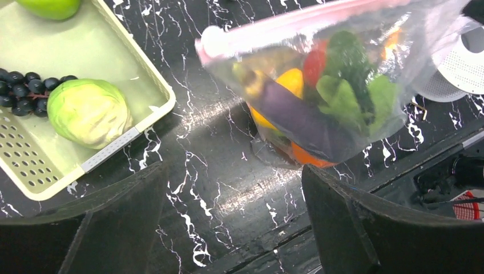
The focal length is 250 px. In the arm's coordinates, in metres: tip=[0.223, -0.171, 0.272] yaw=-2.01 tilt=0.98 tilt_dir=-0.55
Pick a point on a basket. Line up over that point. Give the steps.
Basket: at (146, 123)
Going straight down, the gripper lands at: (208, 165)
Error right in the image: about -0.082 m
Error up in the image: about 0.053 m
Image right, in the arm's axes = (cos(yaw), sin(yaw)) = (cos(-2.01), sin(-2.01)) = (-0.425, -0.905)
Image up, in the arm's axes = (-sin(yaw), cos(yaw)) = (0.905, -0.425)
Move = error right * image right + error up * image up = -0.082 * (-0.425, -0.905) + 0.053 * (0.905, -0.425) = (0.083, 0.052) m
New position = tip + move = (0.223, -0.171) + (0.083, 0.052) = (0.306, -0.119) m
Length of the move = sqrt(0.083^2 + 0.052^2) = 0.098 m
Lined up before moving (within 0.02 m)? 0.098 >= 0.02, so no
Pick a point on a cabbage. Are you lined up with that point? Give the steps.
Cabbage: at (89, 113)
Going straight down, the gripper lands at: (208, 165)
Error right in the image: about -0.144 m
Error up in the image: about 0.059 m
Image right, in the arm's axes = (cos(yaw), sin(yaw)) = (cos(-2.01), sin(-2.01)) = (-0.425, -0.905)
Image up, in the arm's axes = (-sin(yaw), cos(yaw)) = (0.905, -0.425)
Move = error right * image right + error up * image up = -0.144 * (-0.425, -0.905) + 0.059 * (0.905, -0.425) = (0.115, 0.105) m
New position = tip + move = (0.223, -0.171) + (0.115, 0.105) = (0.338, -0.066) m
Length of the move = sqrt(0.115^2 + 0.105^2) = 0.156 m
Lined up (within 0.02 m)? 0.156 >= 0.02, so no
